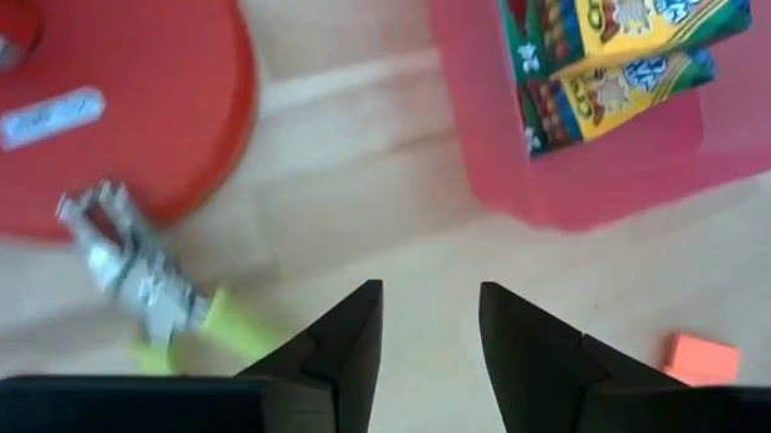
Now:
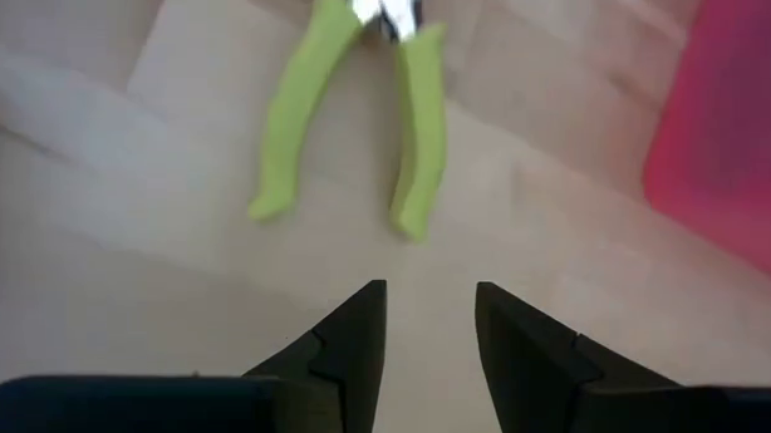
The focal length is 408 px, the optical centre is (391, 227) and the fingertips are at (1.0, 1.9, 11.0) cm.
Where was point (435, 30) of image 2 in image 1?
[219, 297]
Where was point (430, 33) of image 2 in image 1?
[215, 303]
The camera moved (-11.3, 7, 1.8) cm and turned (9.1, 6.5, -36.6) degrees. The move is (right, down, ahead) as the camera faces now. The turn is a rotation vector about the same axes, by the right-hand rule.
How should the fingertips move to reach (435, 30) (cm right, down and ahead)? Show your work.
Match in image 1: (219, 297)
Lens distortion: small
Without the rotation = (219, 297) rotated by (-9.1, -6.5, 36.6) degrees = (131, 225)
Parallax in x = 131 - 435 = -304 px
Pixels from centre = 131 - 391 = -260 px
Depth = (focal length · move right - pixels from centre · move ahead) / parallax = (408 · (-11.3) - (-260) · 1.8) / (-304) = (-4610.4 - (-468)) / (-304) = -4142.4 / (-304) = 13.6 cm
Right of the camera = (x - centre x) · depth / focal length = (435 - 391) · 13.6 / 408 = 1.5 cm
Down from the camera = (y - centre y) · depth / focal length = (30 - 227) · 13.6 / 408 = -6.6 cm
From the fingertips = (right, down, depth) - fingertips = (1.5, -6.6, 13.6) - (1.0, 1.9, 11.0) = (0.5, -8.5, 2.6) cm
Would the fingertips close on that exact spot? no
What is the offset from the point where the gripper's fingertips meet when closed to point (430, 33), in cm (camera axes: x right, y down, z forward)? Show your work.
Match in image 1: (215, 303)
Lens distortion: small
Without the rotation = (215, 303) rotated by (-9.1, -6.5, 36.6) degrees = (123, 227)
Parallax in x = 123 - 430 = -307 px
Pixels from centre = 123 - 391 = -268 px
Depth = (focal length · move right - pixels from centre · move ahead) / parallax = (408 · (-11.3) - (-268) · 1.8) / (-307) = (-4610.4 - (-482.4)) / (-307) = -4128 / (-307) = 13.4 cm
Right of the camera = (x - centre x) · depth / focal length = (430 - 391) · 13.4 / 408 = 1.3 cm
Down from the camera = (y - centre y) · depth / focal length = (33 - 227) · 13.4 / 408 = -6.4 cm
From the fingertips = (right, down, depth) - fingertips = (1.3, -6.4, 13.4) - (1.0, 1.9, 11.0) = (0.3, -8.3, 2.4) cm
Would the fingertips close on that exact spot? no
